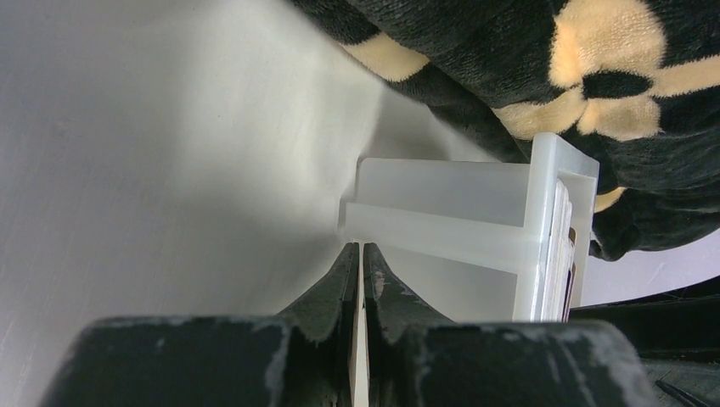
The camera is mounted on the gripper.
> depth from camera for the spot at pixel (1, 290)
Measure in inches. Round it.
Close to 3 in.
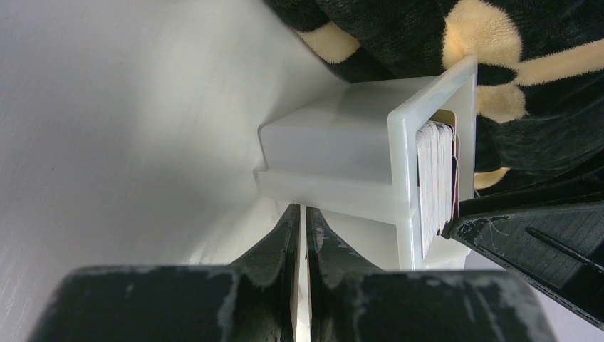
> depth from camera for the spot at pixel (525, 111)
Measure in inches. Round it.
Close to 9 in.
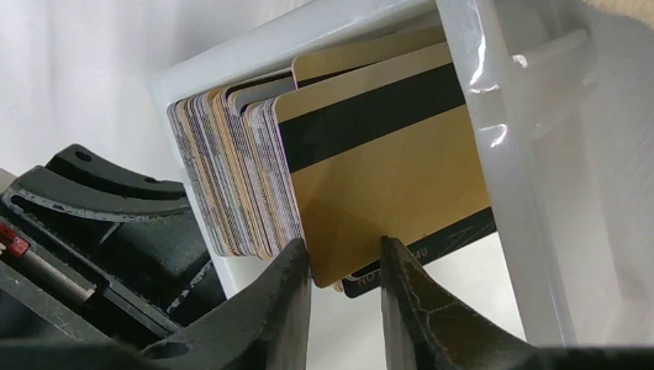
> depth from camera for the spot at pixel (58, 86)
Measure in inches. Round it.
Close to 15 in.
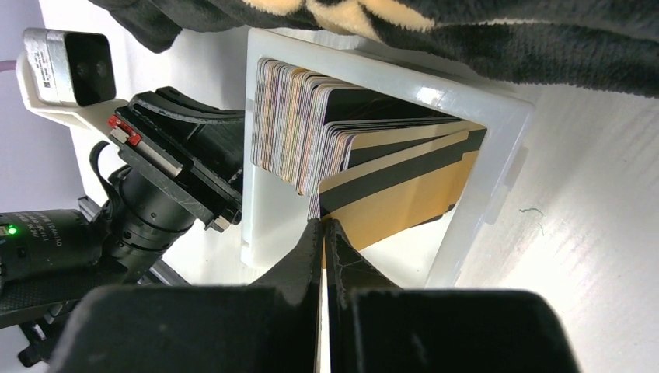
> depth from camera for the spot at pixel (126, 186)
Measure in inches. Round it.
Close to 9 in.
